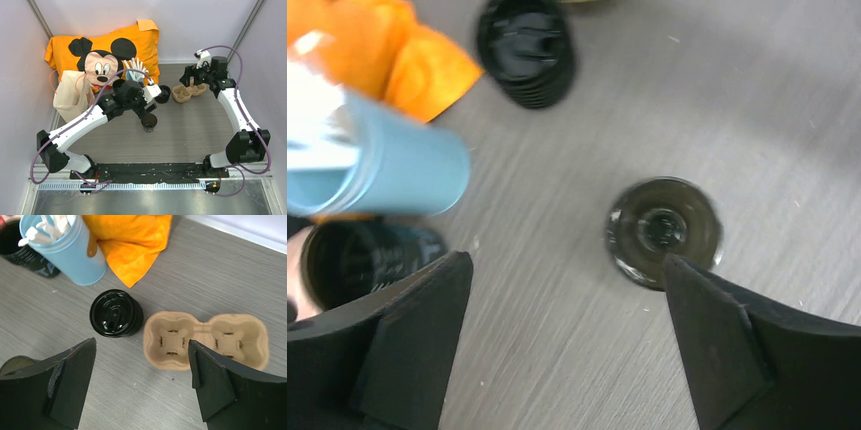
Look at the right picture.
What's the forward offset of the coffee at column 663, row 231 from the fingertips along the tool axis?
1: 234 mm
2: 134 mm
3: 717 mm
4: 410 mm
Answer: 2
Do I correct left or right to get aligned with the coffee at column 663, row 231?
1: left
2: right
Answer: 2
